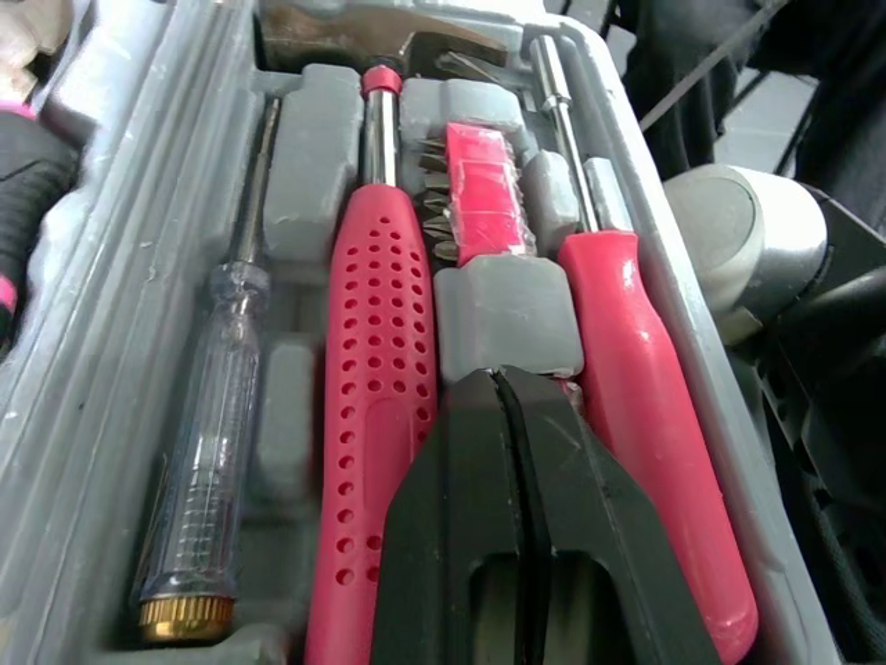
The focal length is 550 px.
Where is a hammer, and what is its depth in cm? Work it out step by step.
Location: (355, 38)
Edges: (262, 35), (504, 47)
Apparent span = sqrt((504 - 262)^2 + (47 - 35)^2) = 242 px
True span: about 7.3 cm
Distance = focal length * true span / apparent span = 550 * 7.3 / 242 = 16.6 cm
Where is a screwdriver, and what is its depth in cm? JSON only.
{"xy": [641, 412], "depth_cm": 9.9}
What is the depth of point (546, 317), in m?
0.111
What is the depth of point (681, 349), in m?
0.115
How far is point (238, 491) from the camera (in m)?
0.088
